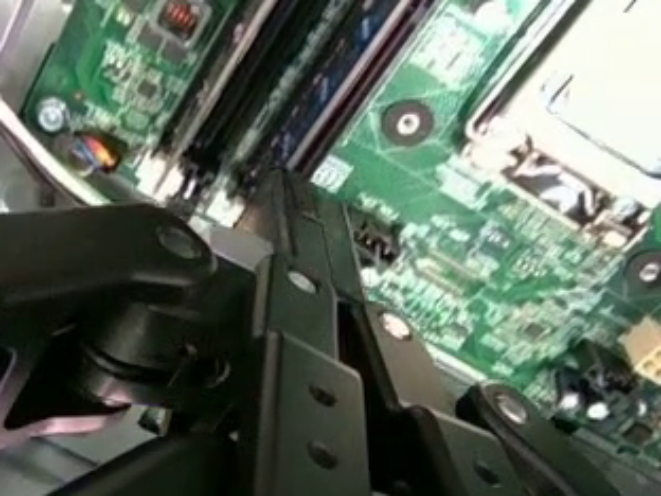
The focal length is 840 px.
How far does the camera sit from the spot at pixel (229,136)?
Answer: 19.6 centimetres
Who's closer to the camera, the spot at pixel (424,482) or the spot at pixel (306,83)?
Answer: The spot at pixel (424,482)
Need depth of the spot at pixel (649,115) from the camera.
Answer: 19.7 centimetres
how far away is the spot at pixel (248,251) from the camera in this shot
Answer: 13.7 centimetres
